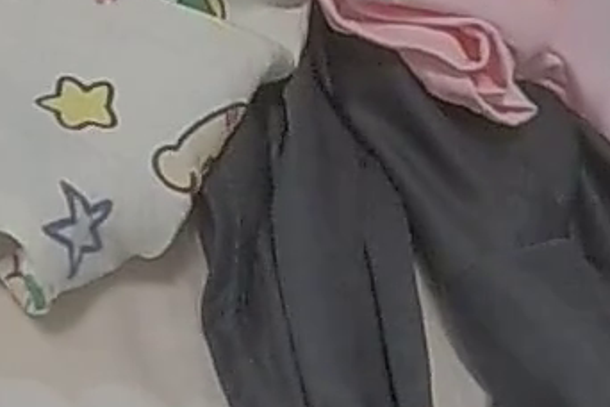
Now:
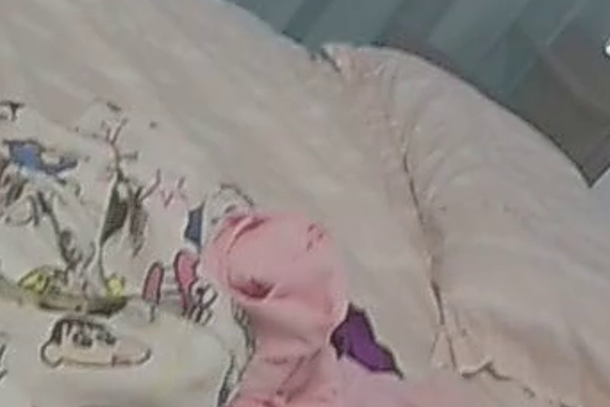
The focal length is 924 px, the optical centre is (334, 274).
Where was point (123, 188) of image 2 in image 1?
out of view
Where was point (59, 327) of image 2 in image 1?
out of view
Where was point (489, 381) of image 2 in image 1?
out of view
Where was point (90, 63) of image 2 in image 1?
out of view
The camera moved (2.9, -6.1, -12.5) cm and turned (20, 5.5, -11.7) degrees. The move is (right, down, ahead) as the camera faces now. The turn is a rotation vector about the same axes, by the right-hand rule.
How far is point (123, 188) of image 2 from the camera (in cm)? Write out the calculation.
Same point in image 1: out of view, so can't triangulate
Depth by eye ~ 53.1 cm
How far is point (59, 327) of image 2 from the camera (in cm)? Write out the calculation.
Same point in image 1: out of view, so can't triangulate
Depth by eye ~ 44.8 cm
